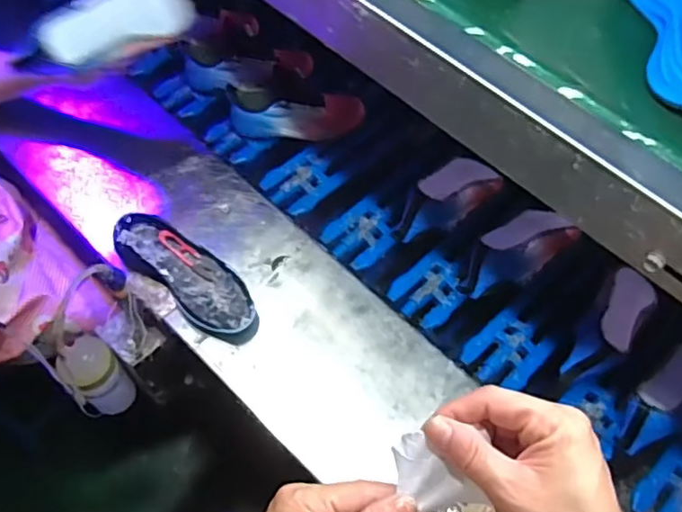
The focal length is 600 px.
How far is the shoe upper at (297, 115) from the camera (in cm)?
100.4
